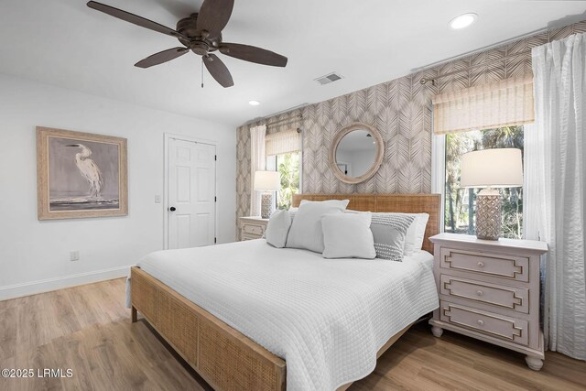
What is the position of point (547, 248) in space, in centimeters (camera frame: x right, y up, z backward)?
(169, -35, -180)

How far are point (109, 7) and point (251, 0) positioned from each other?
33.0 inches

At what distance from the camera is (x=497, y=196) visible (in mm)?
2123

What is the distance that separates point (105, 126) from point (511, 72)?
4584 mm

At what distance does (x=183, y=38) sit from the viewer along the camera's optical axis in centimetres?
189

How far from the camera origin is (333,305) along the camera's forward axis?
132cm

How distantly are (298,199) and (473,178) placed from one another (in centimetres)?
224

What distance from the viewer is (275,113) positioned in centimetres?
429

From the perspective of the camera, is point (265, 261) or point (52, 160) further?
point (52, 160)

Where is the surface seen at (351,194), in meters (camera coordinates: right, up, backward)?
(0.70, 0.01, -3.28)

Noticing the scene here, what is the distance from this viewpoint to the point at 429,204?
2.67m

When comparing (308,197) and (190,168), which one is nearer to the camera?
(308,197)

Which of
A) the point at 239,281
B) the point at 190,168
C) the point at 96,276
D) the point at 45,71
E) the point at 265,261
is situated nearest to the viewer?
the point at 239,281

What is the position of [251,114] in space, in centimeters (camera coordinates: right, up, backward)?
(-67, 130, -432)

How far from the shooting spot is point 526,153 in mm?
2221

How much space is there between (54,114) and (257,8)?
3005 millimetres

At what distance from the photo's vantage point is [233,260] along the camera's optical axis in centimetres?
208

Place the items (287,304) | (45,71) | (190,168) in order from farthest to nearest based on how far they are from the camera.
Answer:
(190,168)
(45,71)
(287,304)

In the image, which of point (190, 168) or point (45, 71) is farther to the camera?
point (190, 168)

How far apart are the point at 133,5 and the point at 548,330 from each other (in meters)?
3.78

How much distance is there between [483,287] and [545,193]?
2.88 ft

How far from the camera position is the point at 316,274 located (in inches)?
67.9

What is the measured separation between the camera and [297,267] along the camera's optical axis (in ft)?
6.16
